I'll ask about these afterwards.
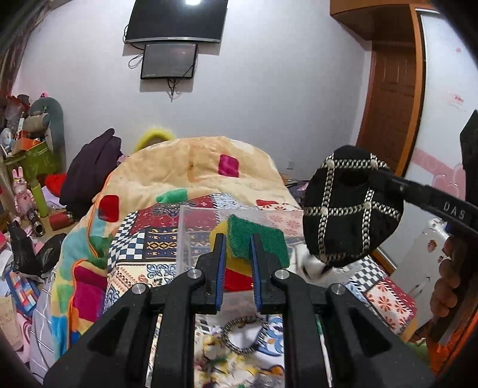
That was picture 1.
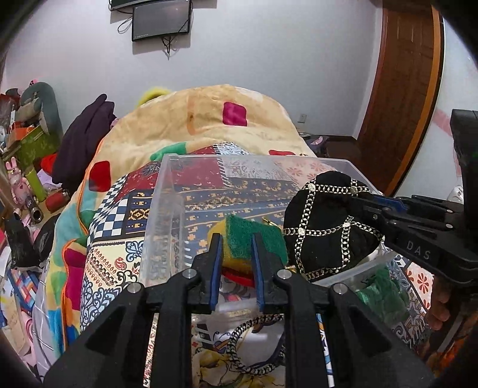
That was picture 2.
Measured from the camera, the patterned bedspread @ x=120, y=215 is 213 millimetres away.
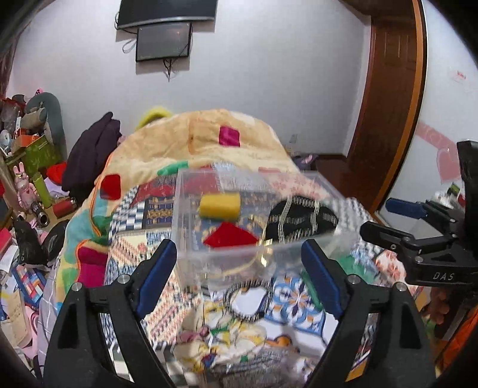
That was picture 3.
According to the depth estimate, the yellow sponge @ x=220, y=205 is 284 millimetres from the camera.
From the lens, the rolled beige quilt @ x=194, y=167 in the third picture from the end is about 656 millimetres away.
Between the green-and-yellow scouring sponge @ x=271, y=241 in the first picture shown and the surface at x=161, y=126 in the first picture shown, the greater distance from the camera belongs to the surface at x=161, y=126 in the first picture shown.
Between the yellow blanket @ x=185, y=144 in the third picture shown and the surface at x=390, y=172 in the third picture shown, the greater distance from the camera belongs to the surface at x=390, y=172 in the third picture shown.
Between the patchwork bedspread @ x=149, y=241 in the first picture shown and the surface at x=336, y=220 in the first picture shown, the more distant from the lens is the patchwork bedspread @ x=149, y=241 in the first picture shown.
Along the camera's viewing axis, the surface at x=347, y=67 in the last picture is 1411 millimetres out.
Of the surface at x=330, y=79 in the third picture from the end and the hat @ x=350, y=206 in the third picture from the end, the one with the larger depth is the surface at x=330, y=79 in the third picture from the end.
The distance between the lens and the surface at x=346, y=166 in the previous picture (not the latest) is 242 millimetres.
